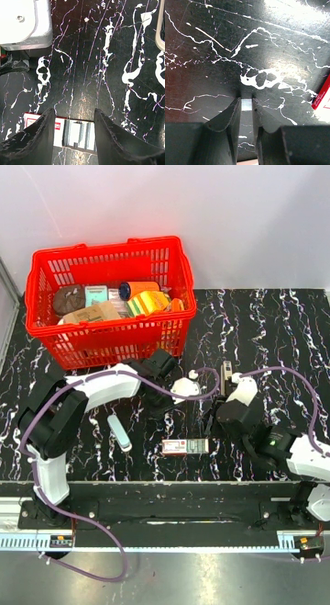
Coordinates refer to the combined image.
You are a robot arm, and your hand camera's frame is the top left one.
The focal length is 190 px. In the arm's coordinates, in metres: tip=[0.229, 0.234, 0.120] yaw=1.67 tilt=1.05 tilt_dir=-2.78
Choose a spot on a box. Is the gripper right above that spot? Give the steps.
Box: at (75, 137)
Where the gripper would land: (110, 113)
Offset right in the picture ≈ -0.045 m
Offset up in the picture ≈ -0.030 m
Picture right, in the arm's axes = (cos(yaw), sin(yaw)) = (cos(1.67), sin(1.67)) = (-0.099, 0.995)
Picture up, in the arm's axes = (-sin(yaw), cos(yaw)) = (-0.995, -0.099)
Move = offset right × picture right + offset up × picture up = -0.045 × (-0.099, 0.995) + (-0.030) × (-0.995, -0.099) = (0.034, -0.042) m
New position = tip + move = (0.229, 0.234) + (0.034, -0.042) = (0.263, 0.192) m
Length of the move = √(0.034² + (-0.042)²) = 0.054 m
Lined up (within 0.02 m)? 0.054 ≥ 0.02, so no
